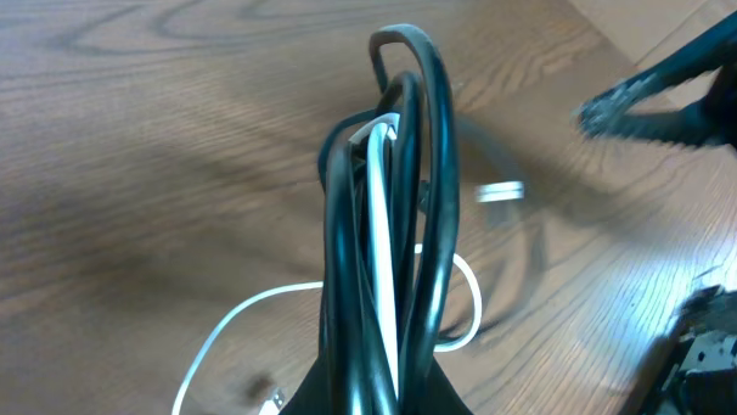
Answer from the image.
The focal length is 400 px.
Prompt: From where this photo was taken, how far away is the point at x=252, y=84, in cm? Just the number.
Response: 44.7

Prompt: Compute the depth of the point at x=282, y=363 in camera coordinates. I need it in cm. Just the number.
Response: 32.2

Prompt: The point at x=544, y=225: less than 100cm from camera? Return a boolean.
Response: True

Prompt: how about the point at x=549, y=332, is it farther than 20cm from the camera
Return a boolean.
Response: True

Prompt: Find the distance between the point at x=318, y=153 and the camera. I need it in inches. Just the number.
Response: 17.0

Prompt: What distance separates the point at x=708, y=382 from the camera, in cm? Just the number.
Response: 37.6

